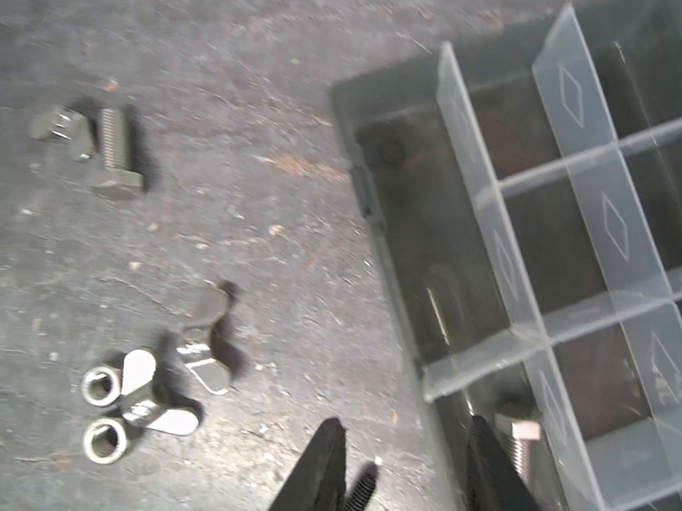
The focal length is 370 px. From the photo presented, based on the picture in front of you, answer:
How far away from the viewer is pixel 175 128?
0.258 meters

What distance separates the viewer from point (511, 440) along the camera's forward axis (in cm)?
19.5

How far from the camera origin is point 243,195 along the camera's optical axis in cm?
24.8

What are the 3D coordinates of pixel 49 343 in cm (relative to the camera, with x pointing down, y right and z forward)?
(4.8, -17.2, 26.2)

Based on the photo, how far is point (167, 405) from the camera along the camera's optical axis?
0.785 feet

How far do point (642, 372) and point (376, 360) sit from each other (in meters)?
0.158

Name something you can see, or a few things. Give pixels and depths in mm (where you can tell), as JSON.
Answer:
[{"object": "short black screw", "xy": [359, 497], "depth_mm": 215}, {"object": "shiny silver hex-head screw", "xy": [523, 445], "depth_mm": 192}, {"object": "whitish clear divider", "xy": [601, 214]}]

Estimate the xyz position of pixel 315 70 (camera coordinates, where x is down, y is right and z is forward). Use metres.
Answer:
(-0.115, -0.015, 0.245)

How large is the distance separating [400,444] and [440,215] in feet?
0.429

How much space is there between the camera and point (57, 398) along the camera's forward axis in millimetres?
258

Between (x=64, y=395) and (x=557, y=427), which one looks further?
(x=64, y=395)

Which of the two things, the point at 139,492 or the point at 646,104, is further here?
the point at 139,492

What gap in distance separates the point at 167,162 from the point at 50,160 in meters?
0.075

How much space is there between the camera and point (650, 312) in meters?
0.167

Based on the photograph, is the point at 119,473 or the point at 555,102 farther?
the point at 119,473

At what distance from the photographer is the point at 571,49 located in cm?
17.0

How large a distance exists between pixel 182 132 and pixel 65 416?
0.573 feet

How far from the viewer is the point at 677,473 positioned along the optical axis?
0.148m
